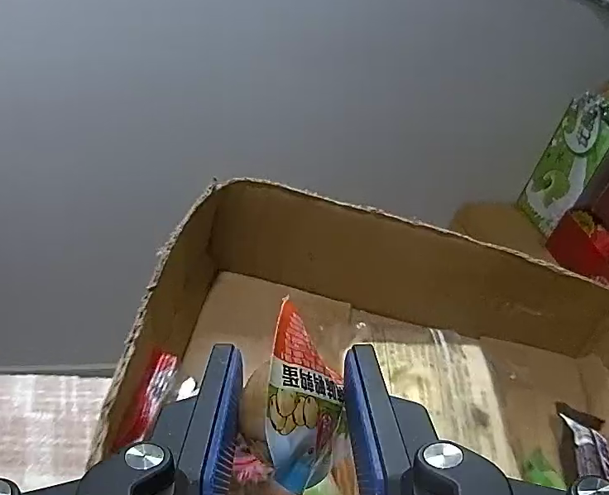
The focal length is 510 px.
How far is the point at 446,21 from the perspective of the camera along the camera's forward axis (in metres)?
0.597

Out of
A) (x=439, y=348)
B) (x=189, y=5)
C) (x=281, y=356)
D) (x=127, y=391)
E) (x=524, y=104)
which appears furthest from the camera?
(x=524, y=104)

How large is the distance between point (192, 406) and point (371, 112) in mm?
617

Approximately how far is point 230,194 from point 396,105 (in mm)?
479

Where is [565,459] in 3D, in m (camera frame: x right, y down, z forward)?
(0.137, 0.113, 0.227)

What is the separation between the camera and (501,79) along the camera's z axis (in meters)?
0.690

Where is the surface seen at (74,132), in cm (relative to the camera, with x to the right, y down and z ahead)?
(-27.1, -13.4, 54.7)

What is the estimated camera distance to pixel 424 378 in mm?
213

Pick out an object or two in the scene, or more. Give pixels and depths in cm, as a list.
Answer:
- printed packet (299, 399): 10.5 cm

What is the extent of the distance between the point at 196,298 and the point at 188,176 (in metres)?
0.419

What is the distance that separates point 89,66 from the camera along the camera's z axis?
0.500 meters

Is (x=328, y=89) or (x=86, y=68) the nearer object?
(x=86, y=68)

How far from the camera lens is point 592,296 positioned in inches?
10.57

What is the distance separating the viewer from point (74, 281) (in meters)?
0.710

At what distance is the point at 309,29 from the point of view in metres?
0.554

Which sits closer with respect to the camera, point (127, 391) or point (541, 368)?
point (127, 391)

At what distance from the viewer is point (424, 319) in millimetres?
287

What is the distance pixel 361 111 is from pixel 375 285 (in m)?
0.431
